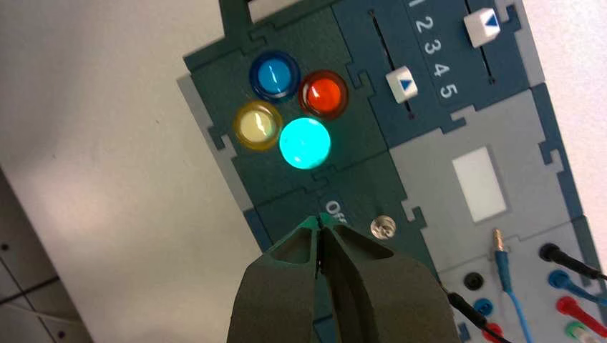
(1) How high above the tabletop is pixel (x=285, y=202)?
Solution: 0.085 m
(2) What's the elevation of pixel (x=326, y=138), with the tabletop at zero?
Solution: 0.089 m
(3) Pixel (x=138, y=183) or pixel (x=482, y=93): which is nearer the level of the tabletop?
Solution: Pixel (x=138, y=183)
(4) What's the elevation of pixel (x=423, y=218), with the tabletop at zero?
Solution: 0.082 m
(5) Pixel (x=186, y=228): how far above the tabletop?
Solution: 0.000 m
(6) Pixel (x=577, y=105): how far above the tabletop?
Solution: 0.043 m
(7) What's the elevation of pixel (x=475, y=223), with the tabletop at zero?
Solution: 0.081 m
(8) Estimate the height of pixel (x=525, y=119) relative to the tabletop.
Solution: 0.081 m
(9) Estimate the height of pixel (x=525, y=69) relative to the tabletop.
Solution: 0.081 m
